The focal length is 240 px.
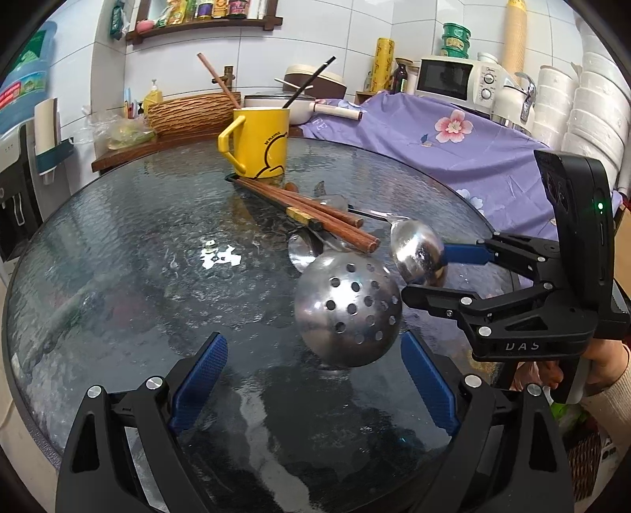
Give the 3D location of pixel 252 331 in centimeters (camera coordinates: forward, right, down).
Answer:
(13.7, -3.8, 3.9)

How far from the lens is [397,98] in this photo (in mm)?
896

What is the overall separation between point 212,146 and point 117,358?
0.54 m

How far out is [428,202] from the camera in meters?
0.34

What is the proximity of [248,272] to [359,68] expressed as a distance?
4.894ft

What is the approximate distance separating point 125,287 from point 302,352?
0.484 ft

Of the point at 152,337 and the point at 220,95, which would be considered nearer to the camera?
the point at 152,337

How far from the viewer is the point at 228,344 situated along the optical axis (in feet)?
0.42

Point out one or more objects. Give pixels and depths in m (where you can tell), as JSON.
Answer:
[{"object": "purple flowered cloth", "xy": [454, 150], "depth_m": 0.669}, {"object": "yellow mug", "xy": [260, 142], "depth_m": 0.297}, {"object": "round glass table", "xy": [118, 245]}, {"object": "wicker basket", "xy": [193, 113], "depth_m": 0.617}, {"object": "microwave", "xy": [458, 79]}, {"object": "slotted steel ladle", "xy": [349, 304], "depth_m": 0.115}]

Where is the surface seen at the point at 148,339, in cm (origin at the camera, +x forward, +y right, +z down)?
(12.0, -10.4, 4.6)

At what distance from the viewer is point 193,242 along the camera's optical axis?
199 millimetres

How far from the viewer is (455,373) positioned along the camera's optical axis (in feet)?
0.24

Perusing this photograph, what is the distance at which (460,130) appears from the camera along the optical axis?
0.66m

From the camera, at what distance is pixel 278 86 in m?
0.99

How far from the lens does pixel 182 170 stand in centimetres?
35.9

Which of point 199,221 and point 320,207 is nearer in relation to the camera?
point 320,207

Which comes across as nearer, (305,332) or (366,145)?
(305,332)

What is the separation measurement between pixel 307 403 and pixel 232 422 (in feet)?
0.13
